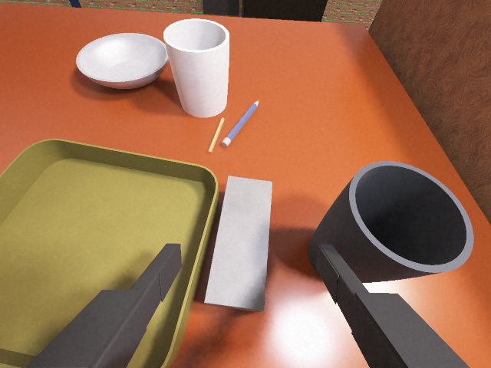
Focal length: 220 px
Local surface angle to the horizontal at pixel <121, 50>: 41°
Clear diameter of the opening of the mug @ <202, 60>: 75 mm
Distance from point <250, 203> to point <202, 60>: 187 mm
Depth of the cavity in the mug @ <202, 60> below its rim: 97 mm
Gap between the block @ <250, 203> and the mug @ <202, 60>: 138 mm
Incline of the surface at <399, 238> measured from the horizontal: 85°
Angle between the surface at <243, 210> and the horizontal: 0°
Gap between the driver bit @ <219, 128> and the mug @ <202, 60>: 13 mm
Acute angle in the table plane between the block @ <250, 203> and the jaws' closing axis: 84°
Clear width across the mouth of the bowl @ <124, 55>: 133 mm
